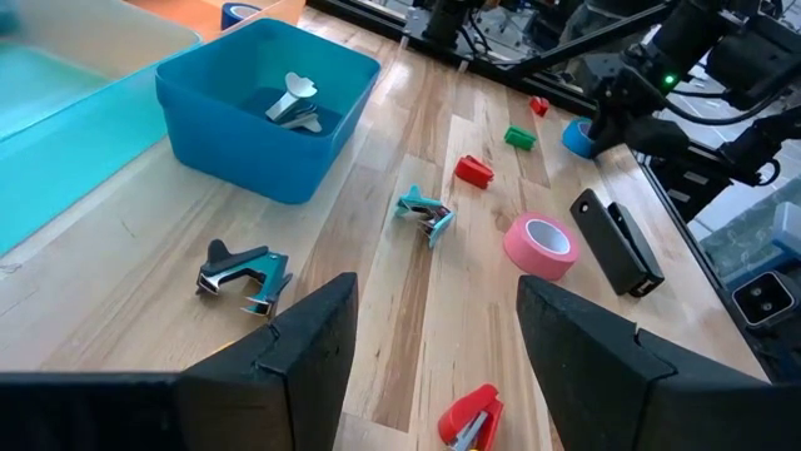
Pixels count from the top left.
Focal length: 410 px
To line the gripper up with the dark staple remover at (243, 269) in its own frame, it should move 10.4 cm left and 4.8 cm down.
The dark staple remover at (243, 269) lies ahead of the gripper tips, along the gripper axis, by 11.7 cm.
